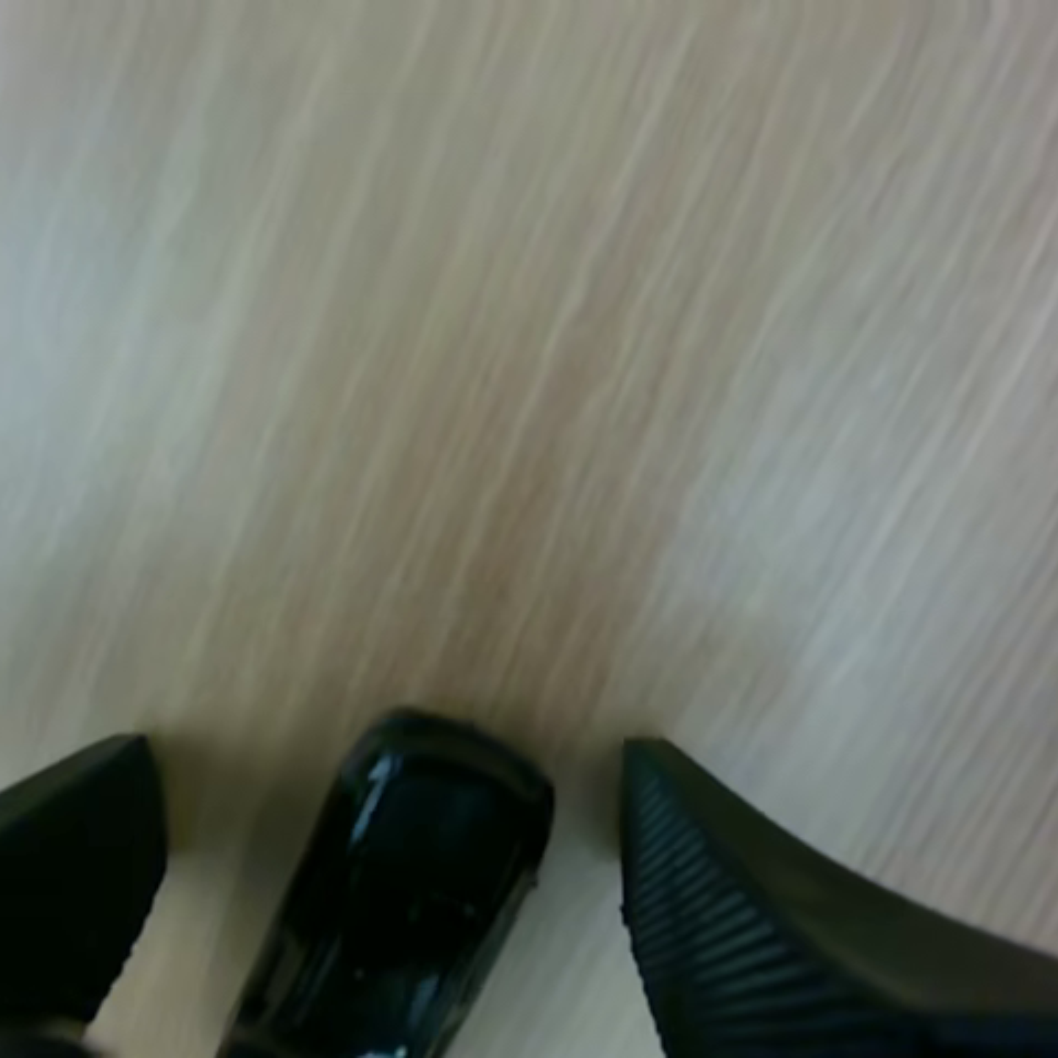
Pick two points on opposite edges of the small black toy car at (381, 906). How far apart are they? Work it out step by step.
Actual size: about 2.8 cm
Endpoints: (298, 870), (497, 958)
Size in pixels = sqrt((497 - 298)^2 + (958 - 870)^2) = 218 px
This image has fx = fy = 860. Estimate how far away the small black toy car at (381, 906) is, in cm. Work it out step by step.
Distance from the camera = focal length * actual size / size in pixels = 860 * 2.8 / 218 = 11.0 cm
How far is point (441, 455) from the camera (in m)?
0.12
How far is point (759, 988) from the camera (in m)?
0.07
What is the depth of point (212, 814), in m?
0.12
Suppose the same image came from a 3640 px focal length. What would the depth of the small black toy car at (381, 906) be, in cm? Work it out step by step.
Distance from the camera = focal length * actual size / size in pixels = 3640 * 2.8 / 218 = 46.8 cm
